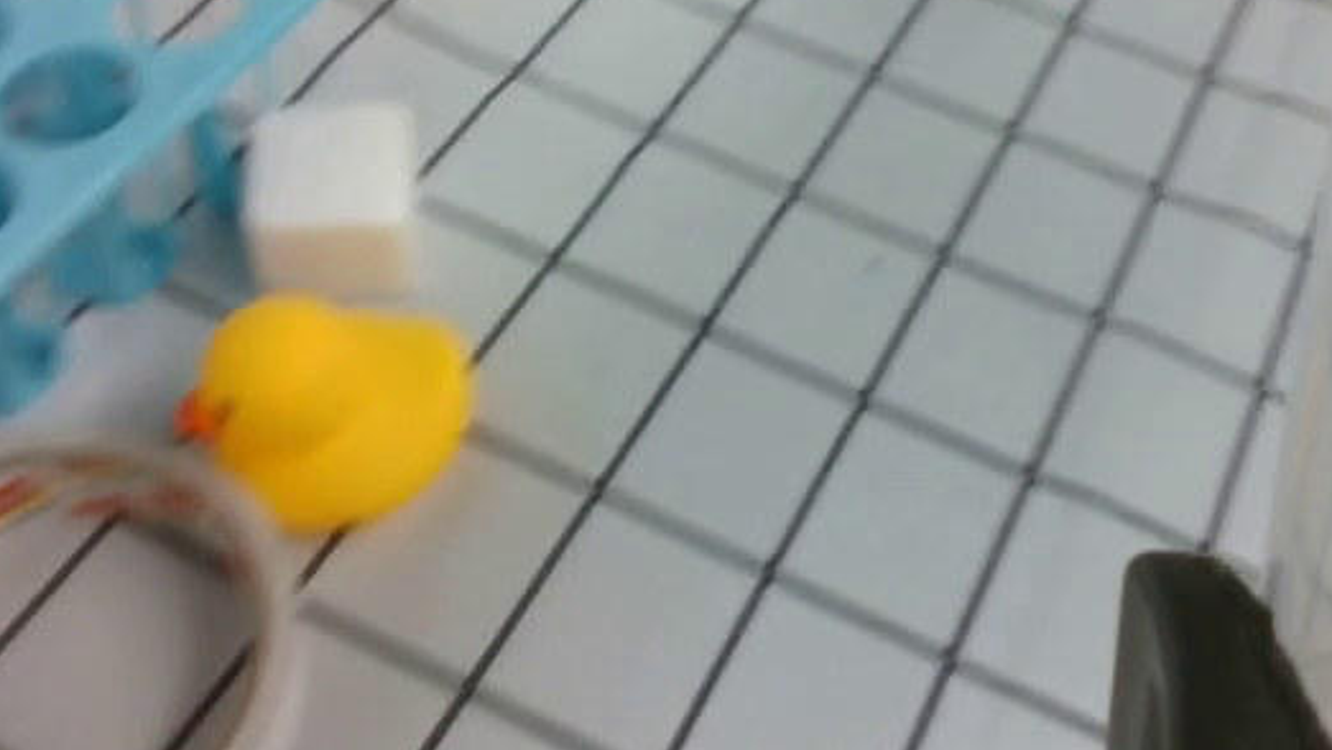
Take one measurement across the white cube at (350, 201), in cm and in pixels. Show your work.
Actual size ≈ 3.4 cm
Edges: (243, 201), (414, 201)
Apparent size = 414 − 243 = 171 px
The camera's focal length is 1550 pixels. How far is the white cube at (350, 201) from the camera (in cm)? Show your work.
Distance = focal length × actual size ÷ apparent size = 1550 × 3.4 ÷ 171 = 30.8 cm
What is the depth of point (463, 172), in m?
0.37
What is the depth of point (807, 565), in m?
0.32
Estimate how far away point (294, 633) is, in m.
0.28
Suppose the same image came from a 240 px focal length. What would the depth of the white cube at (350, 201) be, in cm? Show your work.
Distance = focal length × actual size ÷ apparent size = 240 × 3.4 ÷ 171 = 4.8 cm
